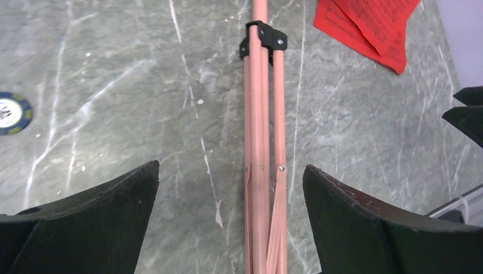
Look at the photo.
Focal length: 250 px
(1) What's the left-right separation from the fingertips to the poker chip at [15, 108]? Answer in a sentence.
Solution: Laterally, the poker chip at [15, 108] lies away from the gripper tips by 20.3 centimeters to the left.
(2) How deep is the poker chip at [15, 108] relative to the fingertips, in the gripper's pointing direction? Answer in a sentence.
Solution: The approach depth from the fingertips to the poker chip at [15, 108] is about 8.1 centimeters.
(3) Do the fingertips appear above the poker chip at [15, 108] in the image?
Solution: No.
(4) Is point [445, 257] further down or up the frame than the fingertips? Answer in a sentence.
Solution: Point [445, 257] is further down in the frame.
